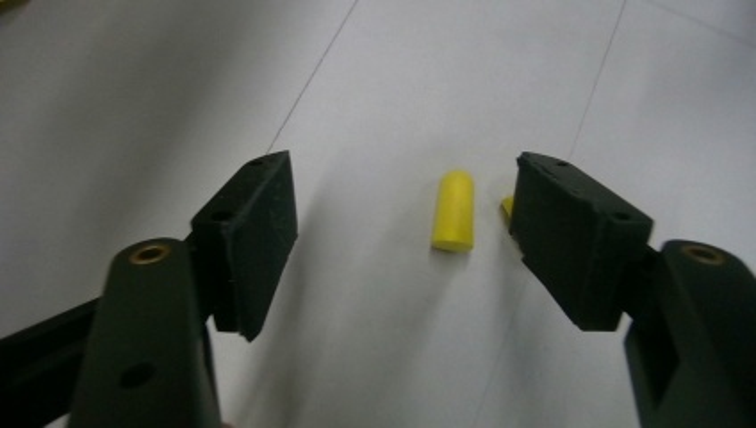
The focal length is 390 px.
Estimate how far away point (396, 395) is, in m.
0.108
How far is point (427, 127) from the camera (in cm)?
12.9
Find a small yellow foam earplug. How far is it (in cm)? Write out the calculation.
Pixel: (451, 238)
Opposite edges: (452, 172), (452, 250)
Span in pixels = 250 - 172 = 78 px
Real span: about 2.3 cm
Depth = focal length * real span / span in pixels = 390 * 2.3 / 78 = 11.5 cm
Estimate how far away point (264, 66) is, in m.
0.130
